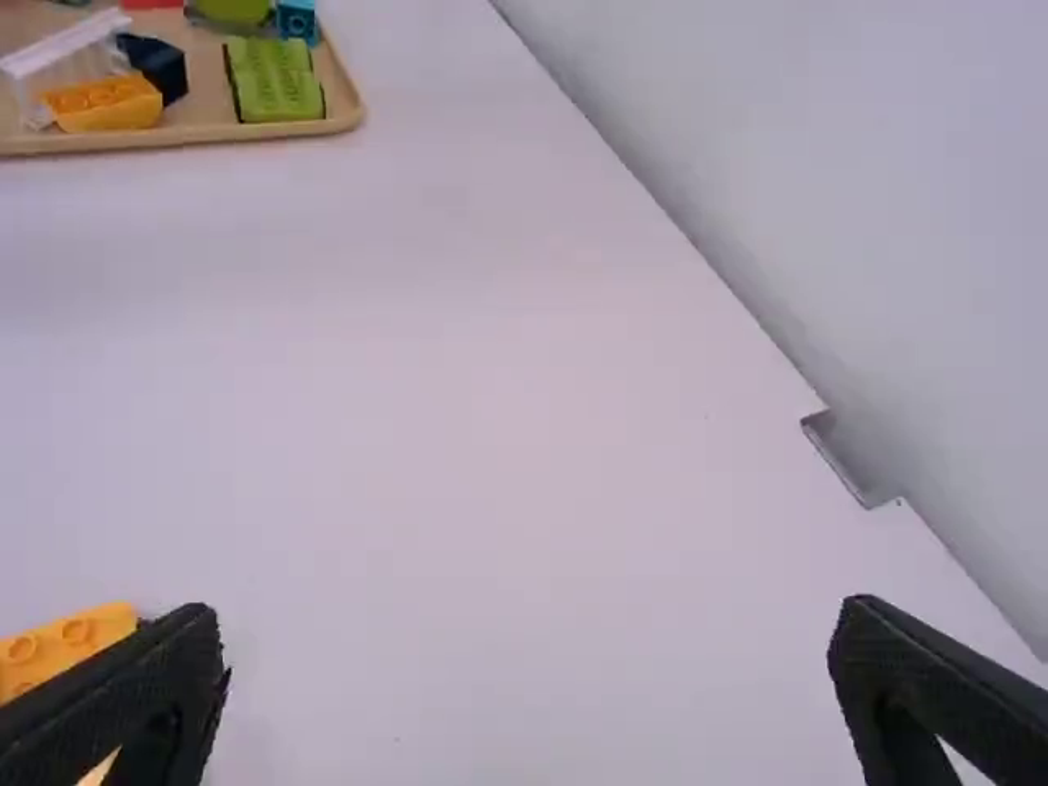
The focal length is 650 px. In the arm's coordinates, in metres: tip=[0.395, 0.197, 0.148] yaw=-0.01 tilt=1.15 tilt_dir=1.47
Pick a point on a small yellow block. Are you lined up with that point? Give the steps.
Small yellow block: at (38, 654)
Going straight down, the gripper lands: below the image
Error right in the image ≈ -0.141 m
Error up in the image ≈ 0.038 m
Image right, in the arm's axes = (cos(yaw), sin(yaw)) = (cos(-0.01), sin(-0.01)) = (1.000, -0.010)
Image up, in the arm's axes = (-sin(yaw), cos(yaw)) = (0.010, 1.000)
Move = error right * image right + error up * image up = -0.141 * (1.000, -0.010) + 0.038 * (0.010, 1.000) = (-0.141, 0.039) m
Target = tip + move = (0.395, 0.197) + (-0.141, 0.039) = (0.254, 0.236) m
Length of the move = sqrt((-0.141)^2 + 0.039^2) = 0.146 m
Lined up (within 0.02 m)? 0.146 >= 0.02, so no
